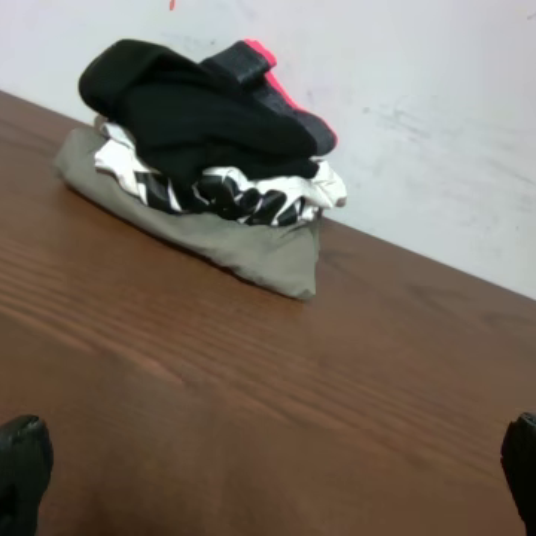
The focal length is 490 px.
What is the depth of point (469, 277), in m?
0.629
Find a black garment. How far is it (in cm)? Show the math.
Pixel: (198, 125)
Endpoints: (92, 62), (267, 178)
Span in the image = sqrt((267 - 92)^2 + (178 - 62)^2) = 210 px
Physical span ≈ 19.0 cm
Depth = focal length * physical span / span in the image = 490 * 19.0 / 210 = 44.3 cm
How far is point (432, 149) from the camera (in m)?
0.571
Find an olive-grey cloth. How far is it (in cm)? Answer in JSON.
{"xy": [268, 253], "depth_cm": 43.5}
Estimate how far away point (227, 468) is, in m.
0.280
